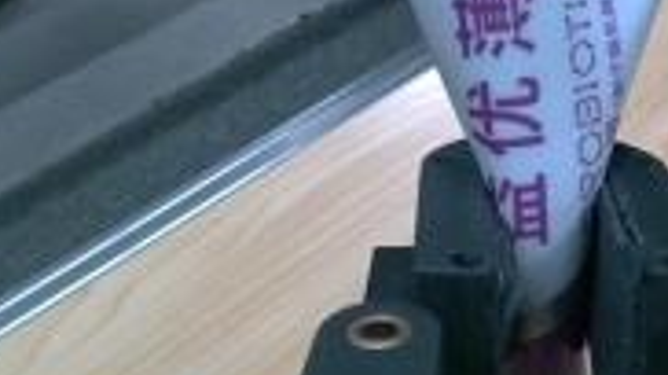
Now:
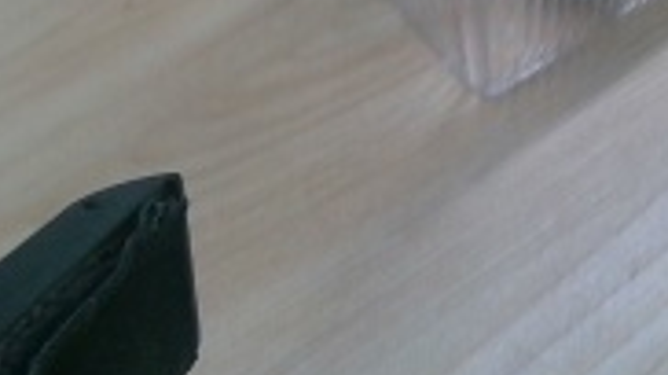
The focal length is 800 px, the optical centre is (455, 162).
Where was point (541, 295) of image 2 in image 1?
out of view
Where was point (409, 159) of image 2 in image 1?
out of view
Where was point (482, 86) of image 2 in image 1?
out of view
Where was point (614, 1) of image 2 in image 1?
out of view
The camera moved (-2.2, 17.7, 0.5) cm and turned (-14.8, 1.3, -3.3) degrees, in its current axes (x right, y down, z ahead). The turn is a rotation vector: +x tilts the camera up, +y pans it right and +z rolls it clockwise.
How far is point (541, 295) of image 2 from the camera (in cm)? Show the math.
In image 1: out of view, so can't triangulate
Estimated depth ≈ 20.0 cm
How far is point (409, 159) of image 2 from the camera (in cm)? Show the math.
In image 1: out of view, so can't triangulate
Estimated depth ≈ 22.0 cm
